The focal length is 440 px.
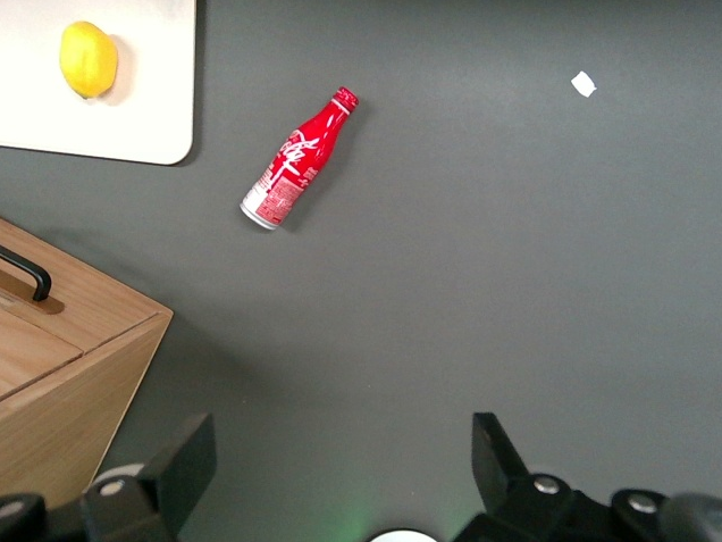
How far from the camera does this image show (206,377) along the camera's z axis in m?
0.621

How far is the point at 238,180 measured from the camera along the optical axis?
1.845 feet

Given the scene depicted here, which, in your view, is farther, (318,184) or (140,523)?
(318,184)

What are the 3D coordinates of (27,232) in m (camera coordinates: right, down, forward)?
(-0.446, -0.052, 0.586)

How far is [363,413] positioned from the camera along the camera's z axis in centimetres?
62.4

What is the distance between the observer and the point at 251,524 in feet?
2.198

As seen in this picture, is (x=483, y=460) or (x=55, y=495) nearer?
(x=483, y=460)

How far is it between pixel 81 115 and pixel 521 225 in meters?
0.577

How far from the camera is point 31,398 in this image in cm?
36.7

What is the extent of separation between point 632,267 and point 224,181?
54.5 centimetres

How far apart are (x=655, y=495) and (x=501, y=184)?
0.503 m

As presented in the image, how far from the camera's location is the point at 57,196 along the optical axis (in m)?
0.575

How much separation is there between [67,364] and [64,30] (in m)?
0.407

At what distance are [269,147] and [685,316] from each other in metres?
0.593

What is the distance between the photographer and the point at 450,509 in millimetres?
653

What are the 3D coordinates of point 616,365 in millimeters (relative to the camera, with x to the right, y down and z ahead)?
(354, 130, 596)

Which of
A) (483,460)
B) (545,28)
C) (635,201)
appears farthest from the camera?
(635,201)

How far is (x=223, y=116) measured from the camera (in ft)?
1.794

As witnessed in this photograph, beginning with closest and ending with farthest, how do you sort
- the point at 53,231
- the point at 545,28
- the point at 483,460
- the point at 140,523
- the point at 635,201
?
the point at 140,523 < the point at 483,460 < the point at 545,28 < the point at 635,201 < the point at 53,231

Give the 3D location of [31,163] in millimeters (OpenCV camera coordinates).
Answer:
(-428, -140, 568)

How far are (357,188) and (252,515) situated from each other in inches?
20.36

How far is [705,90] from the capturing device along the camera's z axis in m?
0.520

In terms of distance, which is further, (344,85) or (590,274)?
(590,274)
